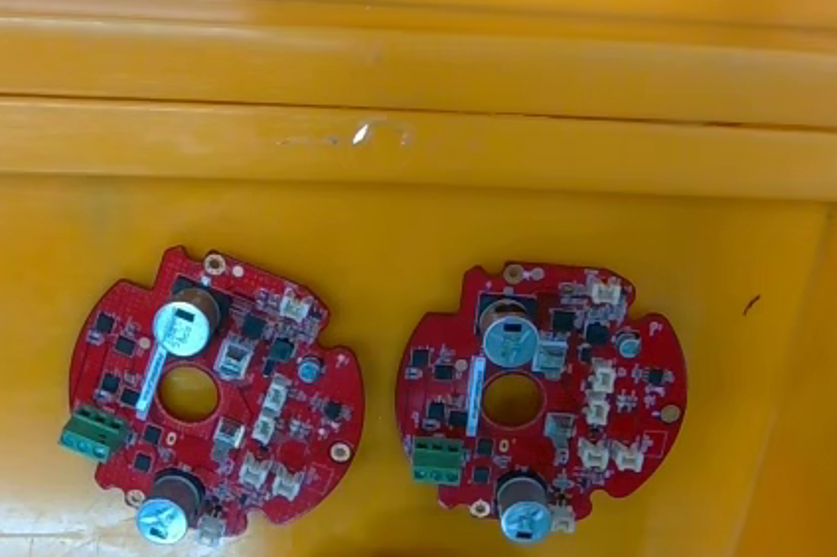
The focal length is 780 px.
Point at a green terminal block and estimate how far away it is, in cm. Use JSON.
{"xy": [89, 433], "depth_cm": 23.2}
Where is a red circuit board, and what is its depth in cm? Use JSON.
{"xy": [316, 433], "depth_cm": 23.9}
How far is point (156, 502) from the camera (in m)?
0.233
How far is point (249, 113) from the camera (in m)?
0.154
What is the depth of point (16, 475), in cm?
25.3
